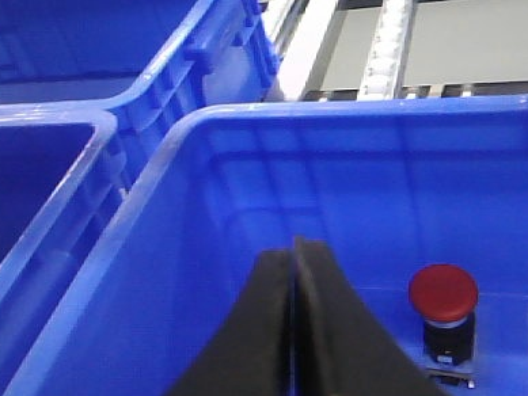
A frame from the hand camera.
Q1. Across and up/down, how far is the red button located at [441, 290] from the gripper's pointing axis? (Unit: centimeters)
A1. 8.8 to the right; 16.0 down

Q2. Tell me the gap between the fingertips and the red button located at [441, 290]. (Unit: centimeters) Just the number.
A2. 29.1

